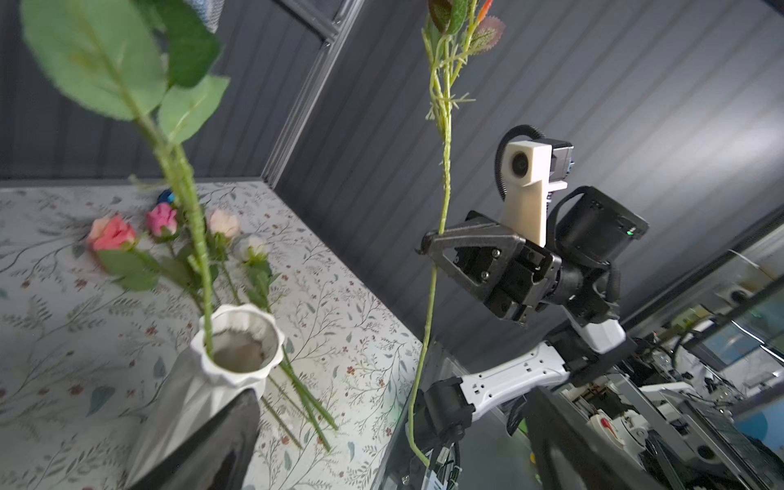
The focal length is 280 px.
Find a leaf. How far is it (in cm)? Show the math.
Position in the image: (189, 106)
Edges: (164, 132), (213, 76)
Span in pixels = √((213 − 164)² + (132 − 76)²) = 74 px
Actual span ≈ 3.6 cm
Depth = focal length × actual span ÷ span in pixels = 280 × 3.6 ÷ 74 = 13.6 cm
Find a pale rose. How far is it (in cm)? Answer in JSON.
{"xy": [224, 223], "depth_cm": 58.7}
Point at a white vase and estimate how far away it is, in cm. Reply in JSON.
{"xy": [202, 383], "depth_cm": 21.3}
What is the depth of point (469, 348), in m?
0.82
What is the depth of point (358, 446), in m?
0.48
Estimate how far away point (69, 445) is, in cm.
29.1
